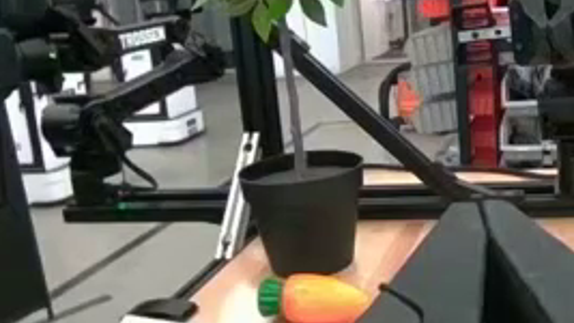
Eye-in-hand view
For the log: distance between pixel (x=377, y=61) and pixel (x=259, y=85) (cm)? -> approx. 370.7 cm
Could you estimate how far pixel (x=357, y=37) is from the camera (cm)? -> approx. 435.8 cm
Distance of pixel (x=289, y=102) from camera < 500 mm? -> no
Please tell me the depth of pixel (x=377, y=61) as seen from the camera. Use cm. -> approx. 440.3 cm
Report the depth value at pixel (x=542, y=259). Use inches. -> approx. 3.0 in
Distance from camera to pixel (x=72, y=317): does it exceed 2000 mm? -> yes
